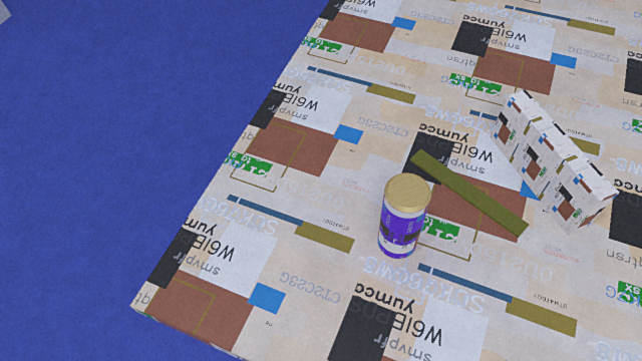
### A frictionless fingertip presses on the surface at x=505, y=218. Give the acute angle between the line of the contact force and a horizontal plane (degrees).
89

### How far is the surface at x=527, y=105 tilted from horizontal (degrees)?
0

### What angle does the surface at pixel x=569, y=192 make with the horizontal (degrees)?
90

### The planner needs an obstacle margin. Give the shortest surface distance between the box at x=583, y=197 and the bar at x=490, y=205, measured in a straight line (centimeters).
3.9

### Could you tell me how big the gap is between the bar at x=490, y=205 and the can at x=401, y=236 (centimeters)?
9.3

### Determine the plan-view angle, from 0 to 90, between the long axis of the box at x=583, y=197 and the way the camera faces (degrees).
19

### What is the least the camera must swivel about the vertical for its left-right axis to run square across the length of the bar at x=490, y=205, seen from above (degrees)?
41

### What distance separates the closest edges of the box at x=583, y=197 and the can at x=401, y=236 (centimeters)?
19.0

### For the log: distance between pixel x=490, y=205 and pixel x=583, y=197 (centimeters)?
11.9

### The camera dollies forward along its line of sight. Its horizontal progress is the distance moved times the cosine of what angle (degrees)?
57

